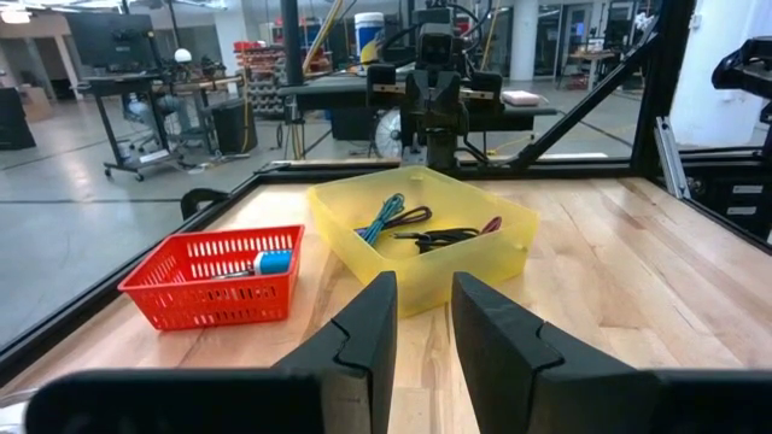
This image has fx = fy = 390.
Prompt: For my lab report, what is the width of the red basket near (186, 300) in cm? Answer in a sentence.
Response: It measures about 16.4 centimeters.

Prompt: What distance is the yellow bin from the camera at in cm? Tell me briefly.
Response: 54.0 centimeters.

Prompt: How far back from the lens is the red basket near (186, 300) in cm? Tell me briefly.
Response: Somewhere near 36.9 centimeters.

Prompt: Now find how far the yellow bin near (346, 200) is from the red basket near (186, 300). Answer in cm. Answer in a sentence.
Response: The distance is about 24.1 centimeters.

